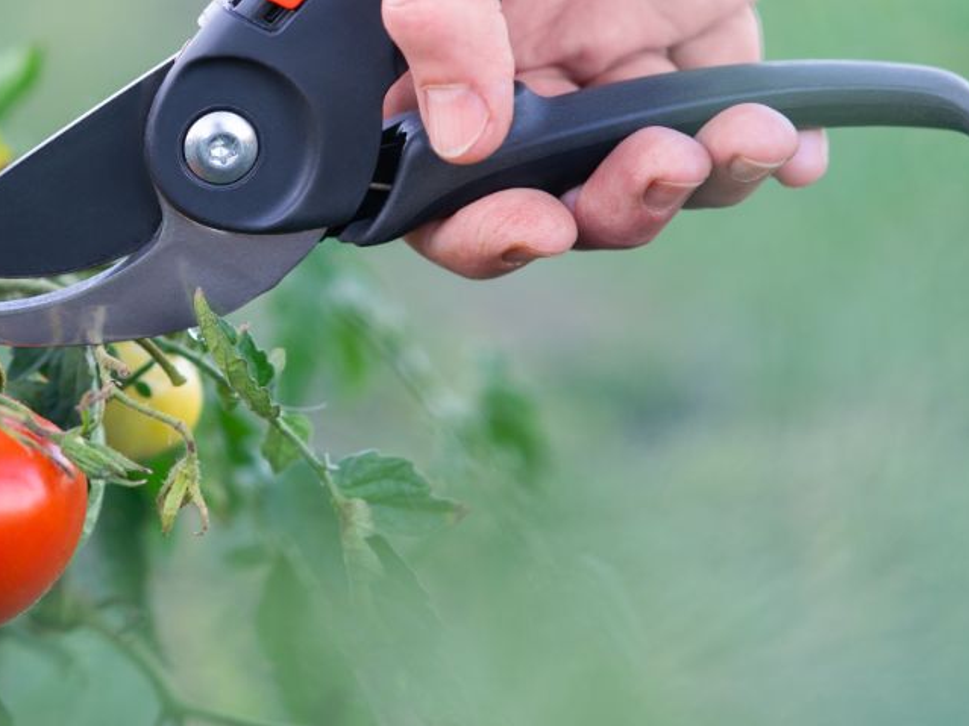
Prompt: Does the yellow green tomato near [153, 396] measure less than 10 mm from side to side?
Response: no

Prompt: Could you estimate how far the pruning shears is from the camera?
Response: around 535 mm

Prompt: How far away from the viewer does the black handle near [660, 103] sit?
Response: around 552 mm

